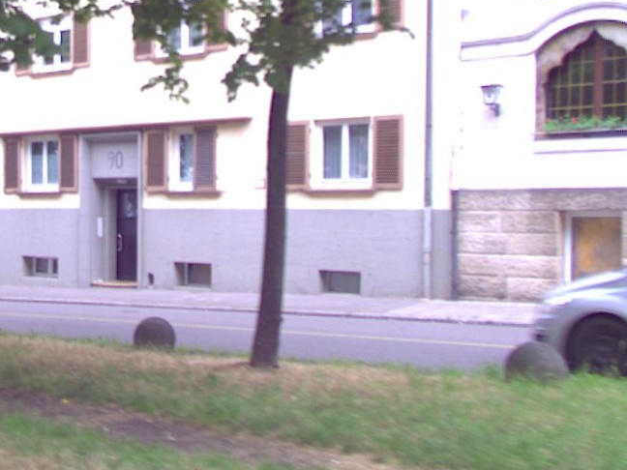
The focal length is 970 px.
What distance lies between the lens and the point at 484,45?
18.5 meters

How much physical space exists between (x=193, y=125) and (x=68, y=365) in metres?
13.4

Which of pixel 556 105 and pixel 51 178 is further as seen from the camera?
pixel 51 178

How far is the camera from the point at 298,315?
1748cm

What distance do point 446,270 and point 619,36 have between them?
15.9 ft

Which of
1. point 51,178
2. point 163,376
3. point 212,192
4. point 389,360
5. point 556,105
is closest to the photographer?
point 163,376

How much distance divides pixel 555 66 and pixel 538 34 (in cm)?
66

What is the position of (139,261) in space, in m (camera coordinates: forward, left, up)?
(22.29, 4.05, -0.62)

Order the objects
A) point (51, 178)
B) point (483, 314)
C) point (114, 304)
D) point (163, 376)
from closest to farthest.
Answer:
point (163, 376), point (483, 314), point (114, 304), point (51, 178)

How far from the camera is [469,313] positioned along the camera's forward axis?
54.6ft

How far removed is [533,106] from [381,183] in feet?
9.92

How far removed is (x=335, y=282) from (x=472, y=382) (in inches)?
481

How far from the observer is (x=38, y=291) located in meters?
22.9

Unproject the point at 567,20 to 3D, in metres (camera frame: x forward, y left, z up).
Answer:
(17.83, -4.18, 3.55)

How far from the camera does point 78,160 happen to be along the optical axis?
76.0 feet

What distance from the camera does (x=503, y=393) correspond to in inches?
292

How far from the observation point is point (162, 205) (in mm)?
22003

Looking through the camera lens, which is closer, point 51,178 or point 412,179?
point 412,179

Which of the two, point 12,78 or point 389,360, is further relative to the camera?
point 12,78

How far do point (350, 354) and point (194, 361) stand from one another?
2720mm

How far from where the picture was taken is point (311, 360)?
1051cm

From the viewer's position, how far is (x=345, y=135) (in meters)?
20.1

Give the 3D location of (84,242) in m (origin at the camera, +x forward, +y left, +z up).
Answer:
(23.18, 5.58, -0.17)
